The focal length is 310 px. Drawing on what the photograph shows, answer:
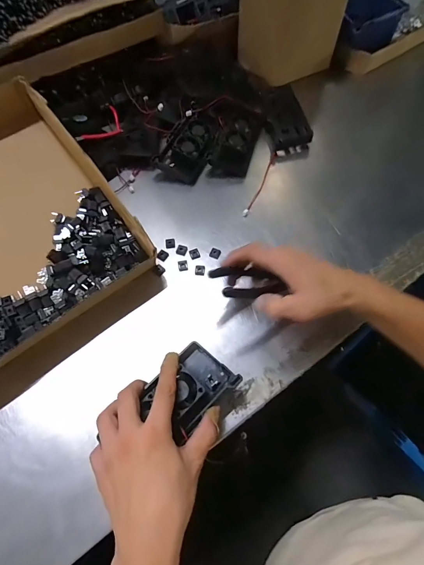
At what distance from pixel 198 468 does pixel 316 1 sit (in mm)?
711

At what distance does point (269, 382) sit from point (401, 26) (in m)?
0.818

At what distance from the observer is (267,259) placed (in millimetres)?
316

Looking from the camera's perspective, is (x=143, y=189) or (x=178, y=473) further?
(x=143, y=189)

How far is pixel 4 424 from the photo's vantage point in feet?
1.131

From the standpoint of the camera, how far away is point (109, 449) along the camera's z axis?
282 mm

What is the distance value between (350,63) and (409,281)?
46.8 cm

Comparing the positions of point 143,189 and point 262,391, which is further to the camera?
point 143,189

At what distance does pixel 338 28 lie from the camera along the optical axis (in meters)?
0.563

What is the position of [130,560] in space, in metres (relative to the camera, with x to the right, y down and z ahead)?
(-0.062, 0.212, 0.235)

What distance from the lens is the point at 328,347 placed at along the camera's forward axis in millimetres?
363

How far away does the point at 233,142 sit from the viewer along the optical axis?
495mm

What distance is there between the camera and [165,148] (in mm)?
498

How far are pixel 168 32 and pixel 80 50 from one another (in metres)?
0.164

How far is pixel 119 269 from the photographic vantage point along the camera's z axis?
0.393m

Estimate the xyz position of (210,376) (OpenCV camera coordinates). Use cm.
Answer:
(-0.2, 10.1, 33.2)

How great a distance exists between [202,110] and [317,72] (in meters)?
0.276

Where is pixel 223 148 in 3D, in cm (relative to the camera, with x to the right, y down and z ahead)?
(1.8, -21.4, 49.1)

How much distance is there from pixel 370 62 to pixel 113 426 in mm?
756

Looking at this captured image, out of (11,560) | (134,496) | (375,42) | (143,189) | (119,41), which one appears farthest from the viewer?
(375,42)

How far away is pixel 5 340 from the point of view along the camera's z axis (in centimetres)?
37.1

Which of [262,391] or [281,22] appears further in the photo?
[281,22]

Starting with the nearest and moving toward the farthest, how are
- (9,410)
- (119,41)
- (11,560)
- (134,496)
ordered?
(134,496) → (11,560) → (9,410) → (119,41)
